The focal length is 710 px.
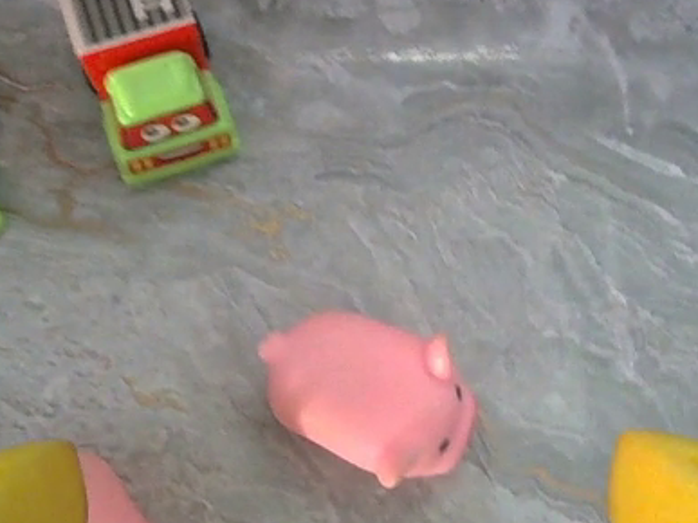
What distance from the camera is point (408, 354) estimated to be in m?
0.149

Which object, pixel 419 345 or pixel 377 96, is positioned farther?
pixel 377 96

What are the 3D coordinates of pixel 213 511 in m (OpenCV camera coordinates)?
(-0.030, 0.056, 0.162)

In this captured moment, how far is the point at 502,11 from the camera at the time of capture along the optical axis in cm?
19.4

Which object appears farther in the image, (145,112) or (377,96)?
(377,96)

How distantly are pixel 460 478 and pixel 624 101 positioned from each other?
0.108m

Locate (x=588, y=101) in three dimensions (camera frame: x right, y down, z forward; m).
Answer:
(0.065, -0.044, 0.190)

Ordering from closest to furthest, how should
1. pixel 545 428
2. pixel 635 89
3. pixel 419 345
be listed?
pixel 419 345, pixel 545 428, pixel 635 89

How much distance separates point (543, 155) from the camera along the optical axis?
185 millimetres

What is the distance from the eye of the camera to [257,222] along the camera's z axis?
177 mm

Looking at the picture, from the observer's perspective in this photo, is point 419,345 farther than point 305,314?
No

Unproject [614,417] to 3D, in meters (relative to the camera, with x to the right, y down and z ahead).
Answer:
(0.064, 0.037, 0.172)

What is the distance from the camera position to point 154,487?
16.2 centimetres

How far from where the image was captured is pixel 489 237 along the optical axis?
0.590 ft

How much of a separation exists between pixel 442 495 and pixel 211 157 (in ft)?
0.317

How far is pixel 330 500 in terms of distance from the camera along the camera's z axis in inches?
6.46

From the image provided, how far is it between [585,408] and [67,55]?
160 mm

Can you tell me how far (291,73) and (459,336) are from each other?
8.1 cm

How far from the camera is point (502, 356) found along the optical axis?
0.570 feet

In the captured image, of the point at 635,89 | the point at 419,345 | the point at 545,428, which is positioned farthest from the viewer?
the point at 635,89

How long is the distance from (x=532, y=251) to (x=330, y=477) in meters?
0.074

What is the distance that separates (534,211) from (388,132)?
0.141 feet

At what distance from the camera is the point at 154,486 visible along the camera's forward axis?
0.163 meters
